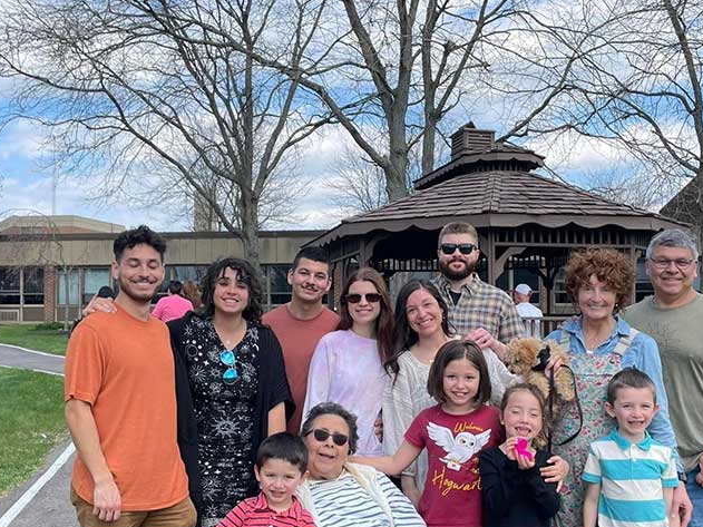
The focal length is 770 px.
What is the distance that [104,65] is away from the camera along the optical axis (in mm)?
18146

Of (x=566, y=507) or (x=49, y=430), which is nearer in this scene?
(x=566, y=507)

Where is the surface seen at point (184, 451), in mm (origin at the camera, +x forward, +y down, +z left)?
(3519, 864, 764)

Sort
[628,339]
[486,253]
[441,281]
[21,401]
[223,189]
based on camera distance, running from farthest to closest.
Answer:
[223,189]
[21,401]
[486,253]
[441,281]
[628,339]

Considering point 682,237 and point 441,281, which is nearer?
point 682,237

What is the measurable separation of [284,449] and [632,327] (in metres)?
1.83

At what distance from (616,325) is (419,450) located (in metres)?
1.08

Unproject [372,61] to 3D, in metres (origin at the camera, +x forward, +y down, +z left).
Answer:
(17.67, -4.55, -0.49)

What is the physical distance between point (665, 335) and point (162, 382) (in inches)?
93.5

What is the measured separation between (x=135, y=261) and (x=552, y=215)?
279 inches

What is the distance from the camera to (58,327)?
2930cm

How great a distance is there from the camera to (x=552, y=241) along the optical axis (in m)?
10.00

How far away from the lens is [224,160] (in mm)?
24862

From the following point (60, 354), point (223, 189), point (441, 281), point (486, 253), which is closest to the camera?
point (441, 281)

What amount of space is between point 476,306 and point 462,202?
6.13 m

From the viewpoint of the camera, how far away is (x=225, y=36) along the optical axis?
17.2 m

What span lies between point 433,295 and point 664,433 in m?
1.20

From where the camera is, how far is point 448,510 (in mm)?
3327

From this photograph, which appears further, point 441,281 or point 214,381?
point 441,281

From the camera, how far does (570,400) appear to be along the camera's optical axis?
3402mm

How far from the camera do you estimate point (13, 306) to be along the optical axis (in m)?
34.4

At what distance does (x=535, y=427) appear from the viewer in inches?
124

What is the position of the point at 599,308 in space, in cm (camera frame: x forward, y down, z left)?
(343, 20, -112)
